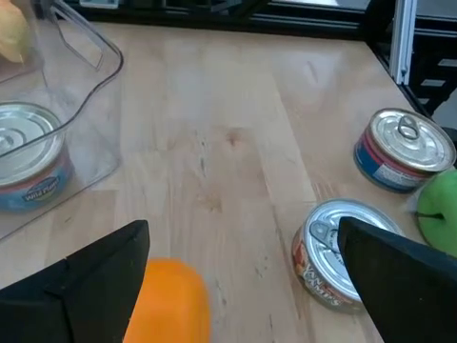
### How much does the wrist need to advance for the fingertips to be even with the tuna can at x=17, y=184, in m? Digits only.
0.100

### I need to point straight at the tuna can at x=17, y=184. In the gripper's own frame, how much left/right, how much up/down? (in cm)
left by 14.7, down by 2.3

